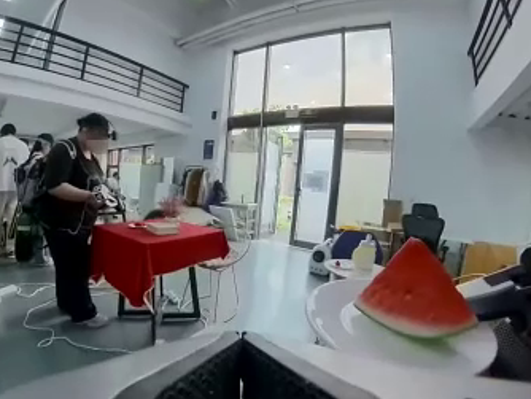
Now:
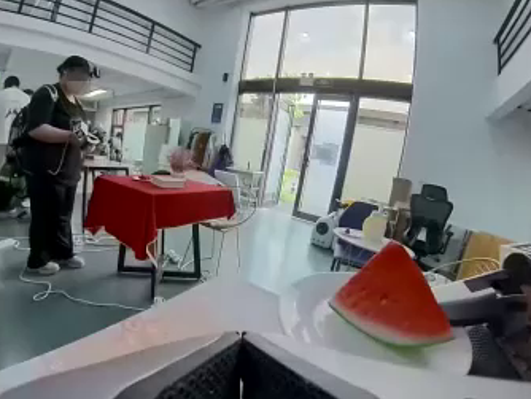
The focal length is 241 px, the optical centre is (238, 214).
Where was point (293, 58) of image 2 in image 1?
[277, 90]
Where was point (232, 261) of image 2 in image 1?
[231, 297]
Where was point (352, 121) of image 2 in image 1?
[338, 148]
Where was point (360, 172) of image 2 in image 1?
[351, 196]
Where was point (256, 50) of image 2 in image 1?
[242, 86]
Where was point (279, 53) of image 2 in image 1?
[263, 87]
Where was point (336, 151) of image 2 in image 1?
[326, 178]
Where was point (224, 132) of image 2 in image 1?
[217, 168]
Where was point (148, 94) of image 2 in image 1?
[141, 135]
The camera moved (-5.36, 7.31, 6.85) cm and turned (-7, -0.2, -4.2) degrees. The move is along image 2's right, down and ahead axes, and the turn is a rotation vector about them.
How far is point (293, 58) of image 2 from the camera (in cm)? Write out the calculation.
Match in image 1: (277, 90)
Lens distortion: too large to triangulate
Depth by eye ~ 431.5 cm
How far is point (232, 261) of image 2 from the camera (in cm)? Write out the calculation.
Match in image 1: (231, 297)
Lens distortion: small
Without the rotation = (231, 297) rotated by (7, 0.2, 4.2) degrees = (227, 265)
Shift in x = 227 - 232 = -5 px, too small to triangulate
Depth by eye ~ 236.7 cm
